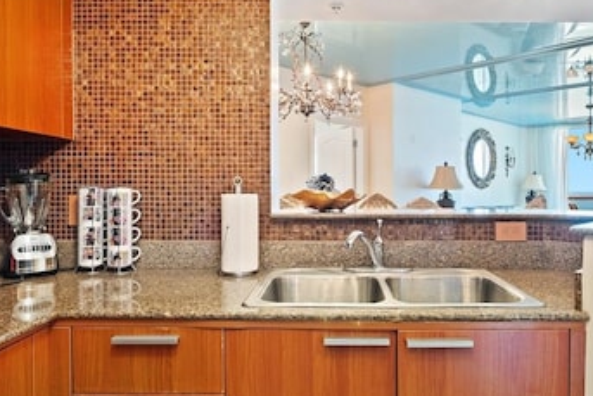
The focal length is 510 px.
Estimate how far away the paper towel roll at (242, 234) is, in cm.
194.3
